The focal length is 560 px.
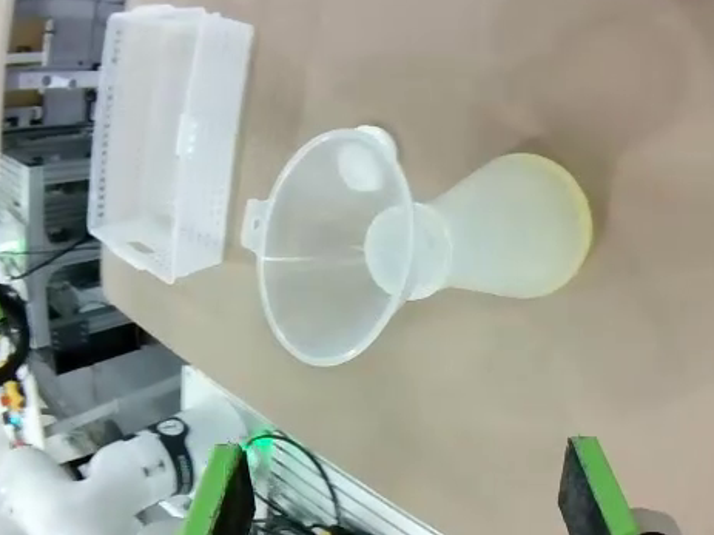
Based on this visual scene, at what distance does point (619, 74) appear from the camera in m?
0.340

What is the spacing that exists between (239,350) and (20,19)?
3233 millimetres

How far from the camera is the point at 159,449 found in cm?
76.6

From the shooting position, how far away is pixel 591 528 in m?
0.101

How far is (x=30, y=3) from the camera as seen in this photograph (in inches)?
107.76

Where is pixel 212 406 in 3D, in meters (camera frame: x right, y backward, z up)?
(-0.239, -0.876, -0.224)

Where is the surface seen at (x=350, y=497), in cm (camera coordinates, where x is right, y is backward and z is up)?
(-1.1, -76.7, -33.4)

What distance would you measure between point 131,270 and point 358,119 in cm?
46.2

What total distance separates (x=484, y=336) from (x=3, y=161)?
1.749 m

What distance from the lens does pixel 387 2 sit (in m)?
0.445

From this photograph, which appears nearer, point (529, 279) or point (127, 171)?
point (529, 279)

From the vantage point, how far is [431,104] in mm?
436

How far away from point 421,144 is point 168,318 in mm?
452

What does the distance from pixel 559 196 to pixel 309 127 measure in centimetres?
26.6

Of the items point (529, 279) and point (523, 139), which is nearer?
point (529, 279)

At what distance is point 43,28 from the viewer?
282.3 cm

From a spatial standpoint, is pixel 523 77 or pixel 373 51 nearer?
pixel 523 77

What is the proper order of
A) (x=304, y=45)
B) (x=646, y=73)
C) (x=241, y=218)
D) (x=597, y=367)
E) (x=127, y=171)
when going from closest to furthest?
(x=646, y=73), (x=597, y=367), (x=304, y=45), (x=241, y=218), (x=127, y=171)

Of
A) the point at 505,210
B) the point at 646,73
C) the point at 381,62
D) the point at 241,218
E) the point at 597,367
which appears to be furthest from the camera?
the point at 241,218

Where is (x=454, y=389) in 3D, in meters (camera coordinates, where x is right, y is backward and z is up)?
(0.083, -0.463, -0.103)

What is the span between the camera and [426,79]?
435 mm

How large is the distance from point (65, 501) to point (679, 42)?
2.665 feet

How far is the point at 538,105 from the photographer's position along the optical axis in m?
0.380
